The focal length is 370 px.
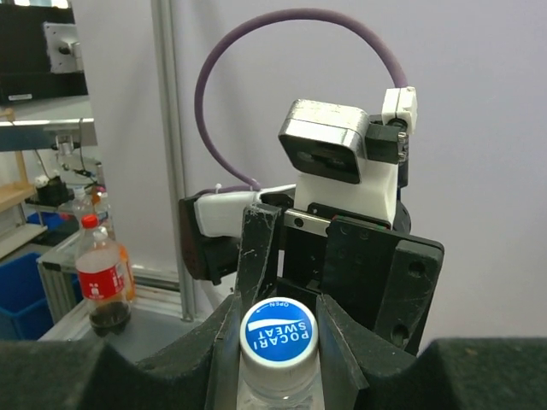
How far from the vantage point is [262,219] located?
0.713 ft

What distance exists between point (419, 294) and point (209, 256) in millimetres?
395

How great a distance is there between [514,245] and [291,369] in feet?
2.358

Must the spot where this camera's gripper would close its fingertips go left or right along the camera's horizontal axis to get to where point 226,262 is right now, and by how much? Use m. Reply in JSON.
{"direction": "left", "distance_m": 0.071}

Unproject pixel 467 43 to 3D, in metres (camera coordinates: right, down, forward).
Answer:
(0.313, -0.261, 0.586)

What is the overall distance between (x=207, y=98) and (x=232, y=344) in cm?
72.8

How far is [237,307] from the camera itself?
0.386ft

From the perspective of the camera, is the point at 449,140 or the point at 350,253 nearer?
the point at 350,253

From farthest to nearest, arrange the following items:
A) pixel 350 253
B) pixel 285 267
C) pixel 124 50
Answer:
pixel 124 50 > pixel 285 267 > pixel 350 253

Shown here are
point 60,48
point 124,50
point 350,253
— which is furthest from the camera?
point 60,48

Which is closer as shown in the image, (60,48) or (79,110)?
(60,48)

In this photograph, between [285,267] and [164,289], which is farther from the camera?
[164,289]

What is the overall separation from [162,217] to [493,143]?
775mm

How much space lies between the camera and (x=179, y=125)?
76.0 centimetres

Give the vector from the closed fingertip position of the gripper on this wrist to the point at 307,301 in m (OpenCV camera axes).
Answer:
(0.018, 0.022, 0.085)

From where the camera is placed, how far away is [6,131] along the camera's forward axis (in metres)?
1.109

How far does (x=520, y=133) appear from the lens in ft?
2.006

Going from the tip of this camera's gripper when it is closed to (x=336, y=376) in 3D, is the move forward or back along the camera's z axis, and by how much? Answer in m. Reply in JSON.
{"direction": "back", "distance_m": 0.072}

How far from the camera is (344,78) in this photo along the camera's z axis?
26.14 inches

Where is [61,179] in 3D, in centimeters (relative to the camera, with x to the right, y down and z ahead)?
(-81.2, -9.6, 144.1)

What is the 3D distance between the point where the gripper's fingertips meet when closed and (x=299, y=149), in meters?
0.083

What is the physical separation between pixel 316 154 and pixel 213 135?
2.040 feet

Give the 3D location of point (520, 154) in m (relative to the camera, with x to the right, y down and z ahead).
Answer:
(0.427, -0.088, 0.624)

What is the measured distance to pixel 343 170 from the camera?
0.645 ft

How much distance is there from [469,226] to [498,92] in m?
0.249

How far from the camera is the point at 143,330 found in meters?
0.881

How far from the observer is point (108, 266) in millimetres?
797
